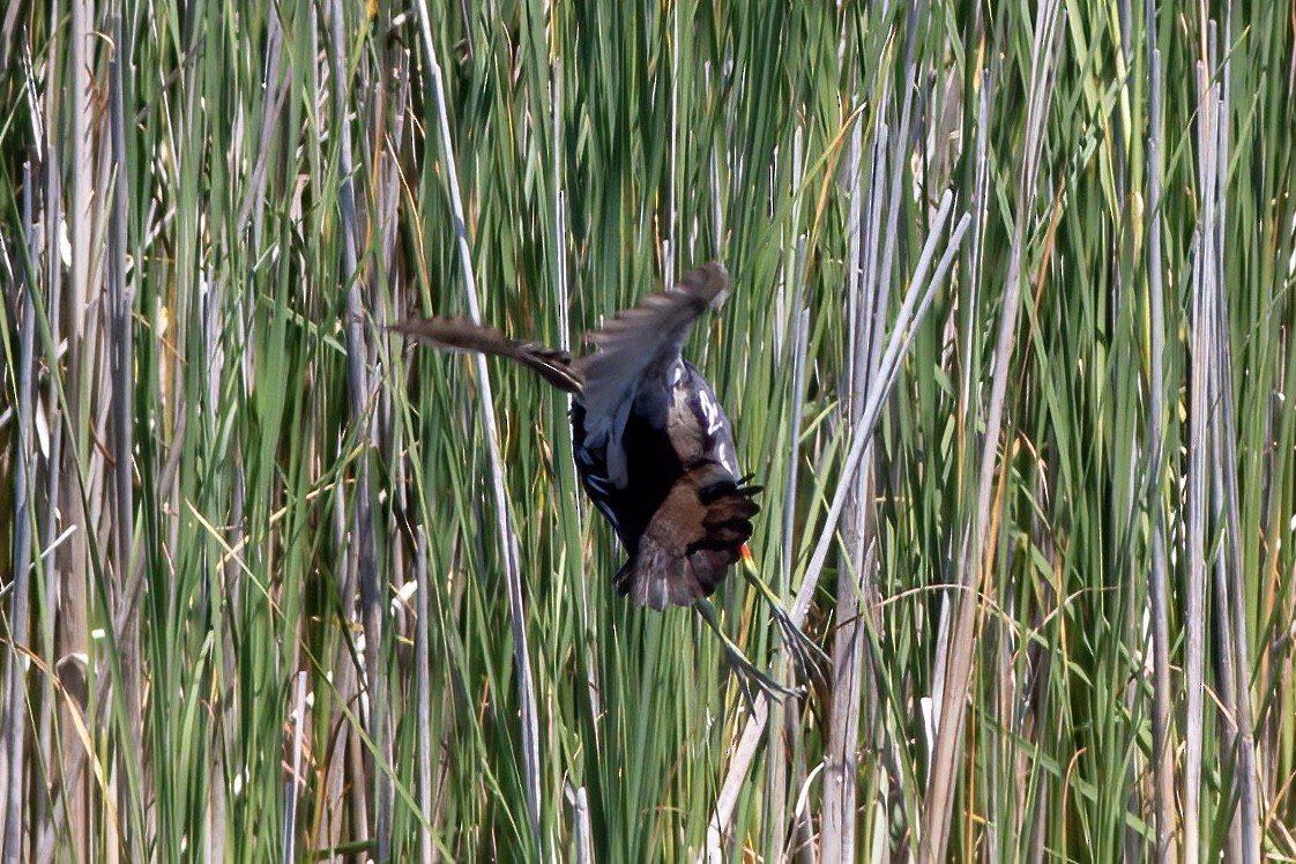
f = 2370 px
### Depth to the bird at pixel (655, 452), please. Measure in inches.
77.0 inches

